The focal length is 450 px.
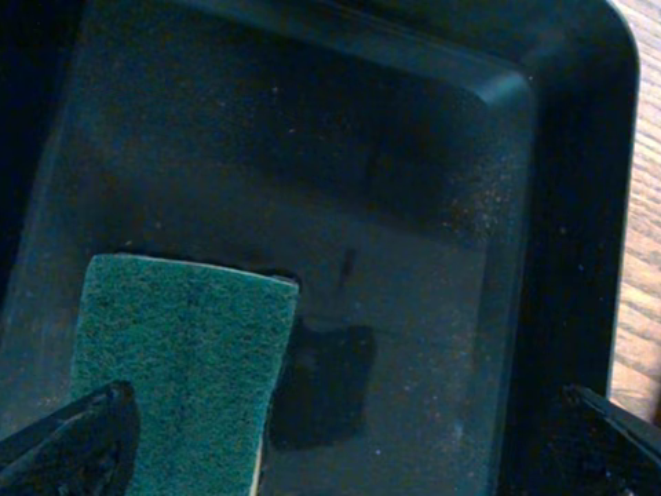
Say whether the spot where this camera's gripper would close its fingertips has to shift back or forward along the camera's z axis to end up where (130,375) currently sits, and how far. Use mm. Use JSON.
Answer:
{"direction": "forward", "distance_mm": 25}

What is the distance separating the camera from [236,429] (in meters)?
0.12

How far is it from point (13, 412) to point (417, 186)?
150 mm

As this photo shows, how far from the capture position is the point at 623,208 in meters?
0.14

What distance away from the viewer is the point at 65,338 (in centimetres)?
13.8

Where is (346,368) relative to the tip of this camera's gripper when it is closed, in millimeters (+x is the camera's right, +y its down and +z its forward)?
(3, 8, 61)

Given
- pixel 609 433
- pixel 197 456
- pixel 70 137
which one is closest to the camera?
pixel 609 433

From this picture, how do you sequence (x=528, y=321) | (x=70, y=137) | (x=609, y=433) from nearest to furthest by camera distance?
1. (x=609, y=433)
2. (x=70, y=137)
3. (x=528, y=321)

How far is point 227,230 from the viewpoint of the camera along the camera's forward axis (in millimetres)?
152

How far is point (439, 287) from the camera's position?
16.7 cm

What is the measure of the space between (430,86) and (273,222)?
0.08 m

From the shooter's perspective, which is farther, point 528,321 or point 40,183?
point 528,321

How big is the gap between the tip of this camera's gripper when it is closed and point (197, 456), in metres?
0.05

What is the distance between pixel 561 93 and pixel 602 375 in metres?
0.11

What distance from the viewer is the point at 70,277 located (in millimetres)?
140

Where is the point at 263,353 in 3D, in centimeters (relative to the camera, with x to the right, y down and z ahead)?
(-1.9, 3.0, 12.7)

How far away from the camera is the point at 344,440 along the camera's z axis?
154mm

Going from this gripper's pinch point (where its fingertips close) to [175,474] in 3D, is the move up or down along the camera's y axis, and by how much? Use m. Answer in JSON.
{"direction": "down", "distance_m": 0.027}

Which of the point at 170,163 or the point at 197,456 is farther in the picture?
the point at 170,163

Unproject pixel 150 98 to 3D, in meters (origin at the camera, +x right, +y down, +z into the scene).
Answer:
(-0.060, -0.050, 0.150)

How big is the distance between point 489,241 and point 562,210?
0.03m

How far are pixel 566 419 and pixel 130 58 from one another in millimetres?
163

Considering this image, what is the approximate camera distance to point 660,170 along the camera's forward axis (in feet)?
0.65

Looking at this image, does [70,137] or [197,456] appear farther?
[70,137]

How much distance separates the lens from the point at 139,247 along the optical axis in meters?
0.15

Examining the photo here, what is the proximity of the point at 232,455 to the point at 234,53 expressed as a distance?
13.1cm

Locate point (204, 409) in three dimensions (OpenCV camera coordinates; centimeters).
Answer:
(-3.4, 4.4, 12.3)
